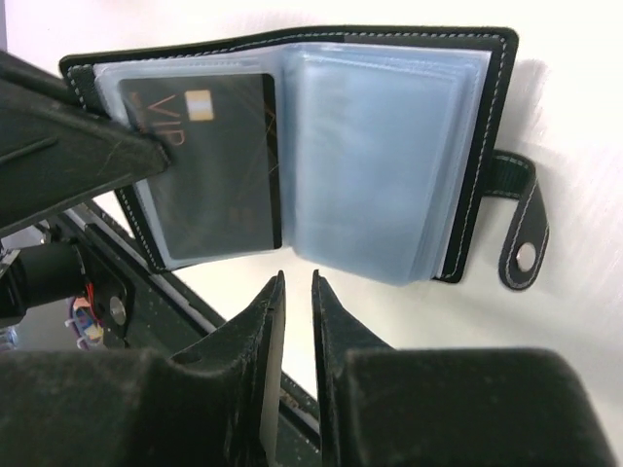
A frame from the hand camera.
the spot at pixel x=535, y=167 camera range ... 5.8 in
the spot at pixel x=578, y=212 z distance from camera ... 5.6 in
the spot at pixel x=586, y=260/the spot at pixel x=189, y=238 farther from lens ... The spot at pixel x=189, y=238
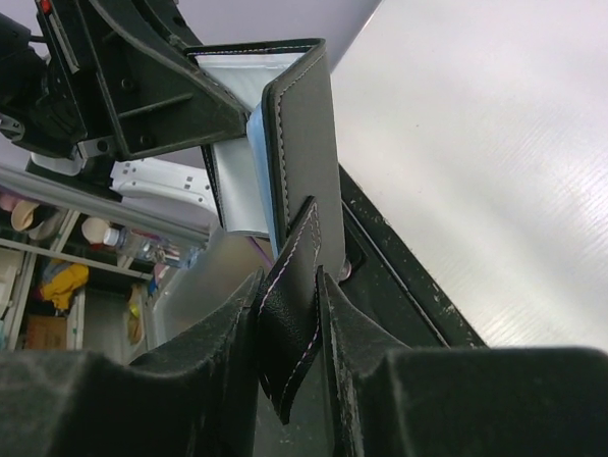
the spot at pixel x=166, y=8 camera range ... 8.4 in
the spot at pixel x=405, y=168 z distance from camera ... 19.4 in
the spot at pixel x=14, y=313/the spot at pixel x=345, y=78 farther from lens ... The spot at pixel x=14, y=313
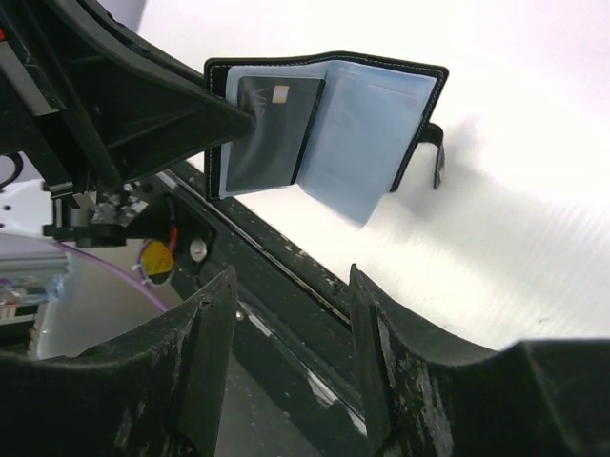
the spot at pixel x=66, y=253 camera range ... 28.6 in
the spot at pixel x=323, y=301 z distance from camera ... 14.5 in
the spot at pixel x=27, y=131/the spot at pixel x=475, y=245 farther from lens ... The spot at pixel x=475, y=245
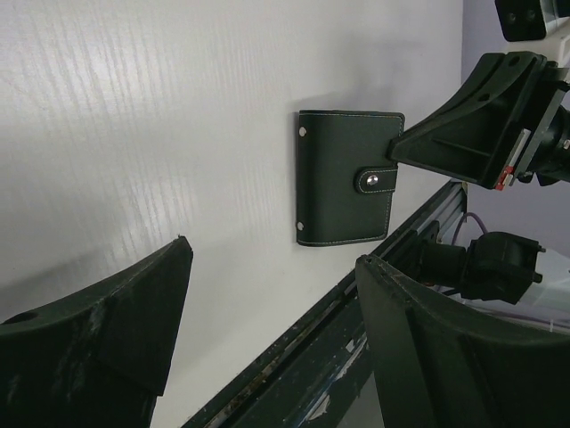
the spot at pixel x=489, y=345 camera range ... 2.1 in
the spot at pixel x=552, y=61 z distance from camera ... 10.2 in
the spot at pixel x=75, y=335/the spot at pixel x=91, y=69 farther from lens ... The spot at pixel x=91, y=69
